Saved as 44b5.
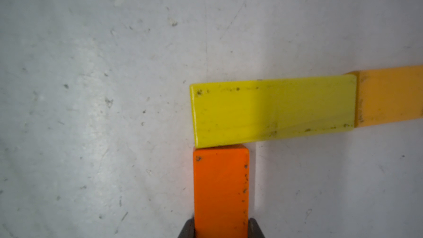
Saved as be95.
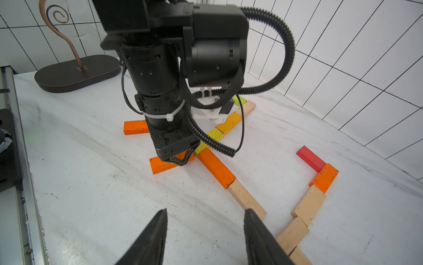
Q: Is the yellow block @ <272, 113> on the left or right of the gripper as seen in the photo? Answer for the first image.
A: right
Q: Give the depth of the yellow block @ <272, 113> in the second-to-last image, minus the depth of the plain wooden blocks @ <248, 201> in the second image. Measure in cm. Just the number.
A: -19.6
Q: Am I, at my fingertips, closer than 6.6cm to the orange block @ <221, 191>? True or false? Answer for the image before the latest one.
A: true
